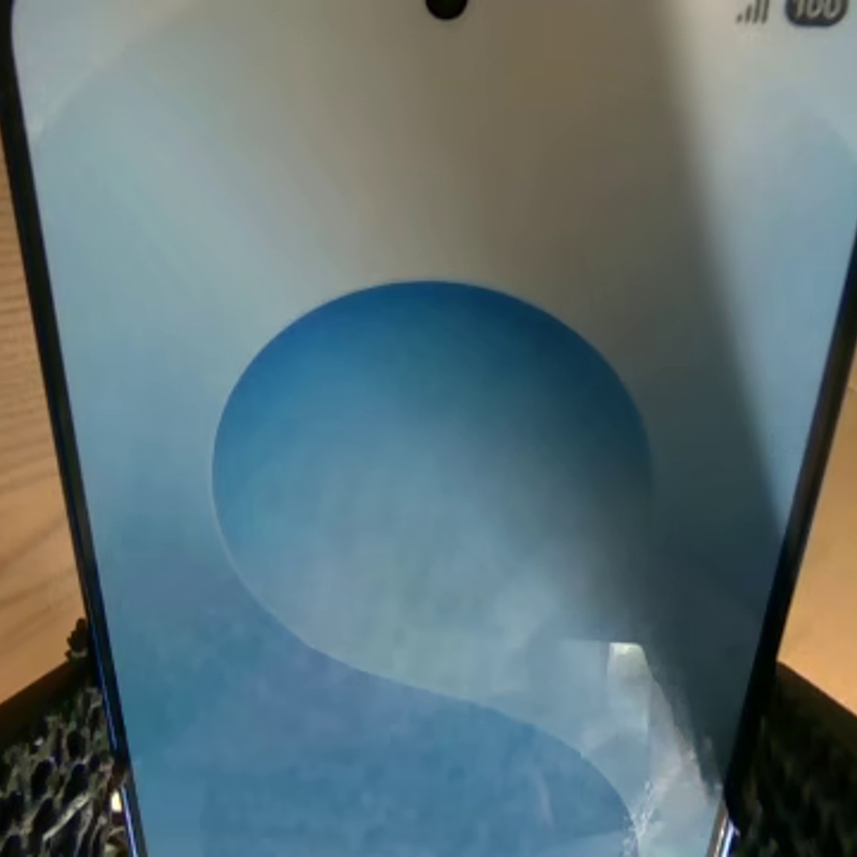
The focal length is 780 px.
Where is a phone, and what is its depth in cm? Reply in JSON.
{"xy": [453, 239], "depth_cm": 7.0}
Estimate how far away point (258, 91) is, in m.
0.066
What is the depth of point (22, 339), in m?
0.231
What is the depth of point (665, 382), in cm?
7.4
